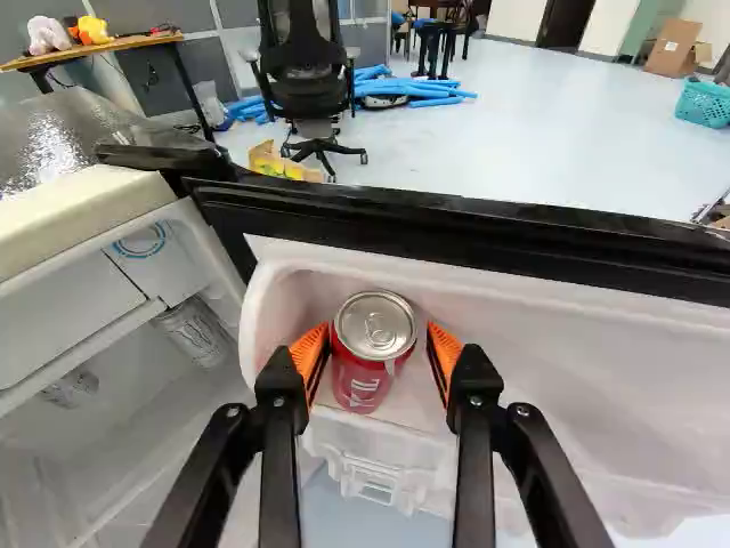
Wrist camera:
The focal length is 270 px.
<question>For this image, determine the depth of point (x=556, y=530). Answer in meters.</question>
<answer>around 0.09 m</answer>
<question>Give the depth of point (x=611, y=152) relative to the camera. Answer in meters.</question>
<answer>around 2.09 m</answer>
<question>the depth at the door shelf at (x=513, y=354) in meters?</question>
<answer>around 0.19 m</answer>
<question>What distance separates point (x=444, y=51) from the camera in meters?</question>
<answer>around 2.95 m</answer>
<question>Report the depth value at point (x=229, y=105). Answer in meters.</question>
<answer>around 2.46 m</answer>
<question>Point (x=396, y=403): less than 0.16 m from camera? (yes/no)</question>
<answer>no</answer>
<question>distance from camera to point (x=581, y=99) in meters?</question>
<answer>around 3.01 m</answer>
